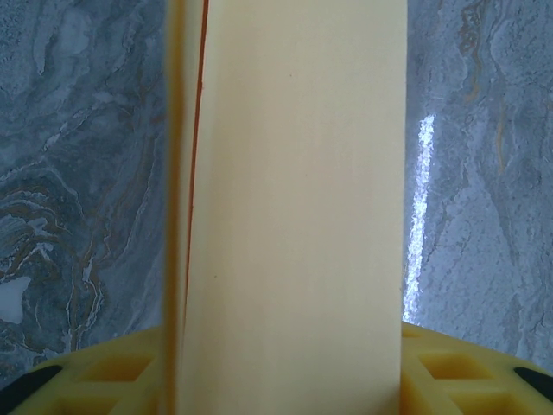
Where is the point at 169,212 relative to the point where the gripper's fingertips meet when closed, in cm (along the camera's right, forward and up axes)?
(-5.4, 6.9, 3.3)

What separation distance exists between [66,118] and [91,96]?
0.016m

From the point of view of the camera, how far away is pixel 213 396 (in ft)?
0.176

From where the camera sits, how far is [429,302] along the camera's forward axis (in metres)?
0.163

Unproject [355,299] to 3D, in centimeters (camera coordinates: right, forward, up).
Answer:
(1.3, 5.8, -1.6)

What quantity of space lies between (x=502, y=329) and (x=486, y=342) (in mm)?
10

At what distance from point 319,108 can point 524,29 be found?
18.8cm

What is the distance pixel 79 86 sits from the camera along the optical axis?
0.166 meters

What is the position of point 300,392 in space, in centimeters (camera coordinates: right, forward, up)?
(0.3, 5.5, -3.0)

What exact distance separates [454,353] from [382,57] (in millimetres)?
61

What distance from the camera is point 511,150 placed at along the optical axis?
0.567 ft

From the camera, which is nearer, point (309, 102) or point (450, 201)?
point (309, 102)

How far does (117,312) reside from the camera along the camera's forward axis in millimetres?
157

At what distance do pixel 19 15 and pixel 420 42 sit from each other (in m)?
0.205

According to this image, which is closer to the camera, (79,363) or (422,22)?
(79,363)

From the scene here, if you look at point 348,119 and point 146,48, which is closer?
point 348,119

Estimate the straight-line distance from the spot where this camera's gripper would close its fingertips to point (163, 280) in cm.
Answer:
8.7

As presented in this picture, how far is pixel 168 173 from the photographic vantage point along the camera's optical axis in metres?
0.164

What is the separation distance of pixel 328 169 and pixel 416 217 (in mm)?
122

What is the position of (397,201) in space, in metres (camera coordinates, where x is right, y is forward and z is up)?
(0.021, 0.061, 0.001)

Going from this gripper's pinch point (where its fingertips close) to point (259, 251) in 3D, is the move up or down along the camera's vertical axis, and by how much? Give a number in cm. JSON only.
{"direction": "up", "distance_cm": 2.8}

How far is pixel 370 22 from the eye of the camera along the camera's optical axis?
0.210 ft

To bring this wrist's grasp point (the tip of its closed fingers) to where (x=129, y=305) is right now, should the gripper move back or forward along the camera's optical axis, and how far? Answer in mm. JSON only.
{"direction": "forward", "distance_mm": 64}

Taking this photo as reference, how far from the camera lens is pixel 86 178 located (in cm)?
16.2

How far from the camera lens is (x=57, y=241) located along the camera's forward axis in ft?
0.520
